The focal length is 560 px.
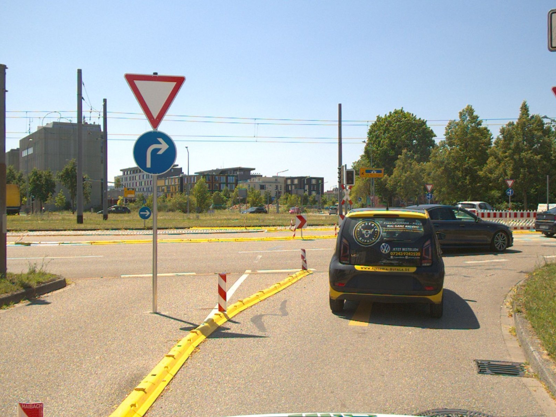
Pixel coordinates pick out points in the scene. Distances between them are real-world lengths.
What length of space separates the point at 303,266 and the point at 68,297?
16.3 feet

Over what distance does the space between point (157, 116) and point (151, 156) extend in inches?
22.0

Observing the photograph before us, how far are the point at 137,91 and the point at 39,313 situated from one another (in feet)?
10.6

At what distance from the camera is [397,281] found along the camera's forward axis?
737cm

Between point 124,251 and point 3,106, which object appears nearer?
point 3,106

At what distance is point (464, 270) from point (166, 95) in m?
8.31

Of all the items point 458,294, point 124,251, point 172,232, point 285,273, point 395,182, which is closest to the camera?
point 458,294

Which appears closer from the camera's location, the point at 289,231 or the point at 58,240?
the point at 58,240

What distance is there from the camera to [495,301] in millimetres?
9014

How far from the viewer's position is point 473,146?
219 feet

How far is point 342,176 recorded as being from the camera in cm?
3525

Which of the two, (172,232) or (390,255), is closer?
(390,255)

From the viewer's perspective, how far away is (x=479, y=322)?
296 inches

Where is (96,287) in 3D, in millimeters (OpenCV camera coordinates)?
(-3337, 1383, 10470)

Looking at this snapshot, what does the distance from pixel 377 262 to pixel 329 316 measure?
1.02 metres

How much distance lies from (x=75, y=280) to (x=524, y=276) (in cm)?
865

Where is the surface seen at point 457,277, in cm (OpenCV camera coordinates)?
(384, 142, 1189)

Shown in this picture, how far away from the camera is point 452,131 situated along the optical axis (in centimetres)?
6911

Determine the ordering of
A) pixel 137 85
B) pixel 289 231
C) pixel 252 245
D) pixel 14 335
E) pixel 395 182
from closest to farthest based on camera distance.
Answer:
pixel 14 335
pixel 137 85
pixel 252 245
pixel 289 231
pixel 395 182

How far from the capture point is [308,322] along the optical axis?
745 centimetres

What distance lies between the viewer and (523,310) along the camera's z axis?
7129 mm

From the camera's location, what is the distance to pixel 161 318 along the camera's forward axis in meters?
7.66

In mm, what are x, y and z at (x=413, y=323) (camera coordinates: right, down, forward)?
(1812, 1467, 7450)
